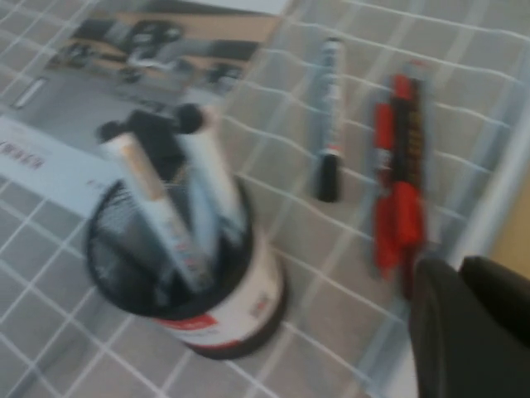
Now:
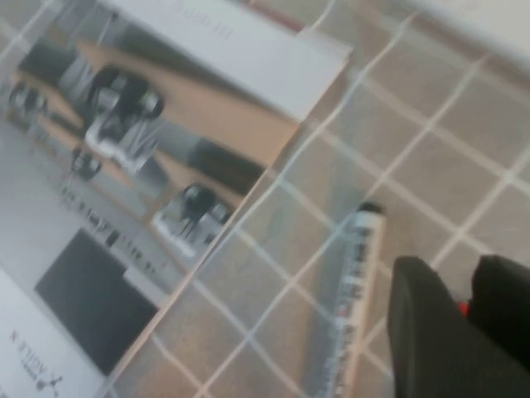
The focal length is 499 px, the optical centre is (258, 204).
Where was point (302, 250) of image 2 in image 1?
[294, 79]
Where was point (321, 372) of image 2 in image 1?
[319, 135]
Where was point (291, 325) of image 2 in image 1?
[295, 118]
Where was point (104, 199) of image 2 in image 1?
[149, 89]
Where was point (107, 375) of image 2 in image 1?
[168, 179]
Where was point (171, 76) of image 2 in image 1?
[186, 16]
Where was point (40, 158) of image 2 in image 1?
[95, 80]
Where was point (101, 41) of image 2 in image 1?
[132, 10]
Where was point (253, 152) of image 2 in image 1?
[251, 39]
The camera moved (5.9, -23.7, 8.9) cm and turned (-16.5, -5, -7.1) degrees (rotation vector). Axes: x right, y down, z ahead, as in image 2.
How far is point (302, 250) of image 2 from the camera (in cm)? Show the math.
Same point in image 1: (294, 79)
Lens distortion: small
With the camera's turn undone = (294, 79) rotated by (16.5, 5, 7.1) degrees = (373, -84)
Disparity in y = -84 - 250 = -334 px
Pixels from centre = -84 - 204 = -288 px
Depth = (focal length * move down - pixels from centre * move ahead) / disparity = (499 * (-23.7) - (-288) * 8.9) / (-334) = (-11826.3 - (-2563.2)) / (-334) = -9263.1 / (-334) = 27.7 cm
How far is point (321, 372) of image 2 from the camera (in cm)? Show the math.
Same point in image 1: (319, 135)
Lens distortion: small
With the camera's turn undone = (319, 135) rotated by (16.5, 5, 7.1) degrees = (390, -12)
Disparity in y = -12 - 372 = -384 px
Pixels from centre = -12 - 204 = -216 px
Depth = (focal length * move down - pixels from centre * move ahead) / disparity = (499 * (-23.7) - (-216) * 8.9) / (-384) = (-11826.3 - (-1922.4)) / (-384) = -9903.9 / (-384) = 25.8 cm
